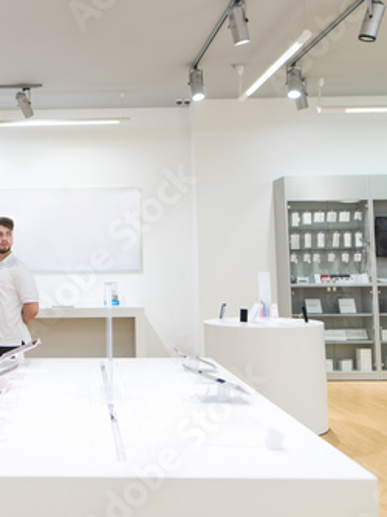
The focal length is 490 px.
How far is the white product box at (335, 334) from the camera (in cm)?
588.7
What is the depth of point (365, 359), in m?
5.80
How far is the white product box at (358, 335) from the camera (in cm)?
591.0
